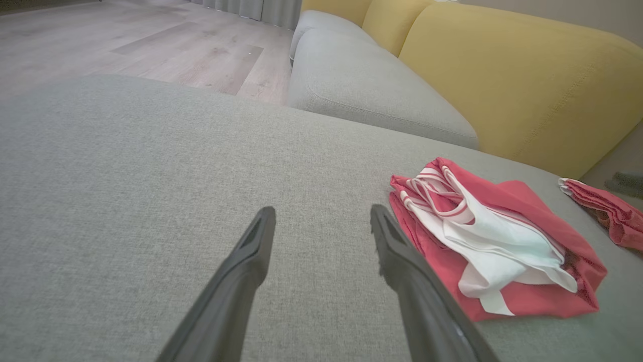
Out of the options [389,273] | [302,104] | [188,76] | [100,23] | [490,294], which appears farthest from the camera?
[100,23]

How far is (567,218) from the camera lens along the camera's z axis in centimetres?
36.1

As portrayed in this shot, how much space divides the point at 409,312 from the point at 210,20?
10.444 ft

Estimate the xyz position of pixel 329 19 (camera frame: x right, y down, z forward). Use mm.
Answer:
(68, -1398, 1959)

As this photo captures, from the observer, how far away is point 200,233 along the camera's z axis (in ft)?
0.607

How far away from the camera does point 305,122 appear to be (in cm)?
37.4

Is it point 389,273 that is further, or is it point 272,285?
point 272,285

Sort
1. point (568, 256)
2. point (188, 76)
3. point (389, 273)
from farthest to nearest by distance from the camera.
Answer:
point (188, 76) → point (568, 256) → point (389, 273)

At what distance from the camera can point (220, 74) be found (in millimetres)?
1424

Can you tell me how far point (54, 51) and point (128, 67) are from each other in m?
0.369

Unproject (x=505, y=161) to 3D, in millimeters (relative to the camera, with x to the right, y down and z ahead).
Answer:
(380, -63, 497)

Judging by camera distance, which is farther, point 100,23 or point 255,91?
point 100,23

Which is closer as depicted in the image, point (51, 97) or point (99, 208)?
point (99, 208)

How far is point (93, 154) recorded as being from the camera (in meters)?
0.217

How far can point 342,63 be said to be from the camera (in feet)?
2.684

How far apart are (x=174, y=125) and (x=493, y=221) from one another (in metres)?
0.347

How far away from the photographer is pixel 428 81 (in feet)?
3.711

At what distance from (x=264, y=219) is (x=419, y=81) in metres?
1.034

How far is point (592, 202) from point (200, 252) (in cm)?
59.1

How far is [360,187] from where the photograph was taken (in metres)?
0.271

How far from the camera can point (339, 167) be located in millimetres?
292

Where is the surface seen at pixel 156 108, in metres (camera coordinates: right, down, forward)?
(-0.207, -0.105, 0.304)

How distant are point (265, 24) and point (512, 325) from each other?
3659 millimetres
